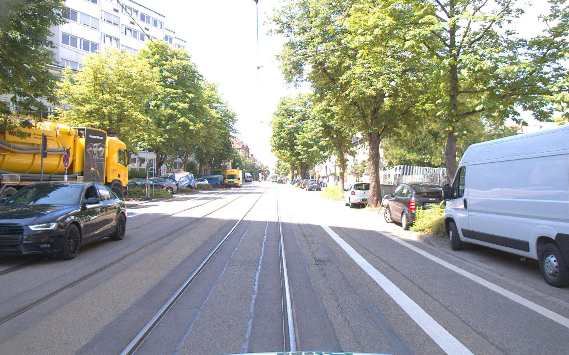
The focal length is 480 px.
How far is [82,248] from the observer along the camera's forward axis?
30.4 feet

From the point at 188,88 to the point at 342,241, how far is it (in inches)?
1518

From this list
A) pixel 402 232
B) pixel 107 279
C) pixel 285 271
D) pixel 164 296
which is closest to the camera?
pixel 164 296

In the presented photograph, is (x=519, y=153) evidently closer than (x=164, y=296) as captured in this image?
No

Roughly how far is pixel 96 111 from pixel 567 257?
32.1 m

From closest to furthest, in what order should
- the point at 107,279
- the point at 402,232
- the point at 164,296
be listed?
the point at 164,296
the point at 107,279
the point at 402,232

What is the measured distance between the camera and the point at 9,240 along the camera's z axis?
881 cm

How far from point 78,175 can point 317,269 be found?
59.2 feet

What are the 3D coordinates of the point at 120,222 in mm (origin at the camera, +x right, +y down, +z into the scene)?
(-3930, 1049, 11128)

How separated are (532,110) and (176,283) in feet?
37.2

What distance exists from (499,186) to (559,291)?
240 cm

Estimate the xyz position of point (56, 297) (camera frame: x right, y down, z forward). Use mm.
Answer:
(-2984, 1505, 6145)

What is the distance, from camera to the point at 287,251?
10449 millimetres

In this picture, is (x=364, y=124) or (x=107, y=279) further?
(x=364, y=124)

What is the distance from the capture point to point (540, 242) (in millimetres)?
8040

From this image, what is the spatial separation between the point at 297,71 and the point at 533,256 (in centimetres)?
1822

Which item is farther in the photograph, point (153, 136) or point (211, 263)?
point (153, 136)

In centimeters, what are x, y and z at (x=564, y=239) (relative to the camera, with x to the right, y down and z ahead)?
(418, 94, 726)

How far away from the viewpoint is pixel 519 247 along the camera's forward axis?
340 inches

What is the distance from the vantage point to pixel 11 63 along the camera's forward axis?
17397mm

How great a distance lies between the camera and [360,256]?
33.0ft

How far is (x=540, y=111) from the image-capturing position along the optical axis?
43.9 ft

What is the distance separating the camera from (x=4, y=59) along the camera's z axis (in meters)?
18.4
